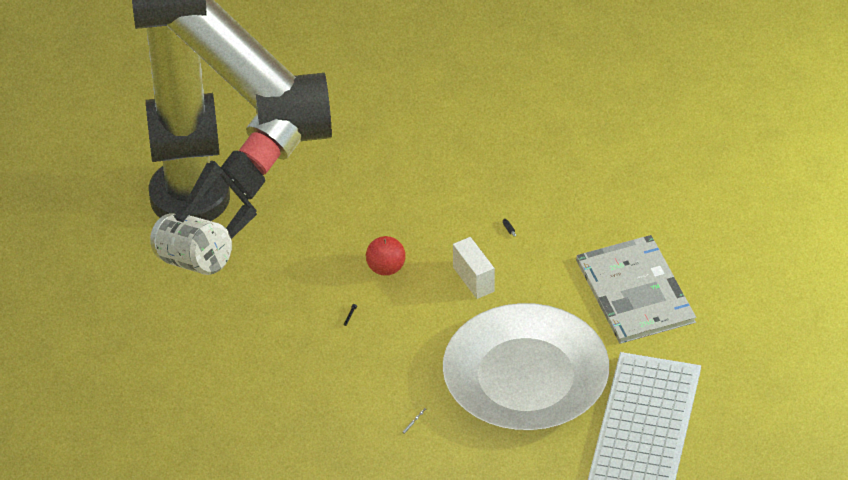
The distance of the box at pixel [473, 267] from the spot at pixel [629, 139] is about forty-four centimetres.
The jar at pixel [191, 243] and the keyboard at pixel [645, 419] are seventy-six centimetres apart.
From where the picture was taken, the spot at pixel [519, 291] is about four hundred ninety-eight centimetres away.
